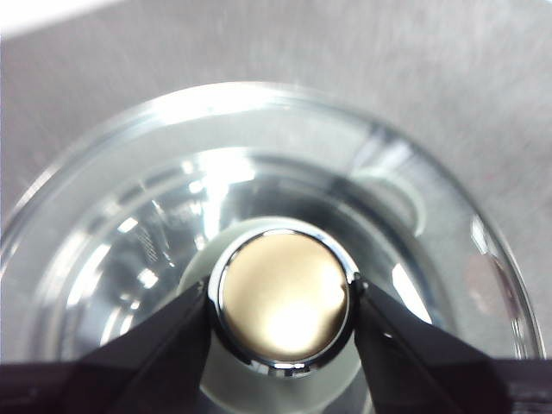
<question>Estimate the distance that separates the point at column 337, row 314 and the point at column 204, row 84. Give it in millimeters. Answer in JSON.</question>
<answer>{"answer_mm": 472}</answer>
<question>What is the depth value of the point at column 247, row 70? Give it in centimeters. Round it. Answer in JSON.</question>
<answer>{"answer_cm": 55}</answer>
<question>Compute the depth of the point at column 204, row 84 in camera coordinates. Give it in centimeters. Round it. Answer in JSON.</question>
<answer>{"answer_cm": 52}</answer>
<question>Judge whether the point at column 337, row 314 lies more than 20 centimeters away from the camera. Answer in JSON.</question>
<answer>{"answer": false}</answer>
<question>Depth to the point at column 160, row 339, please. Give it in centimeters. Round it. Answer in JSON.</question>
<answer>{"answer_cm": 9}</answer>
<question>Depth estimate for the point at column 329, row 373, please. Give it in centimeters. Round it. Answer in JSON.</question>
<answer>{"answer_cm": 13}</answer>
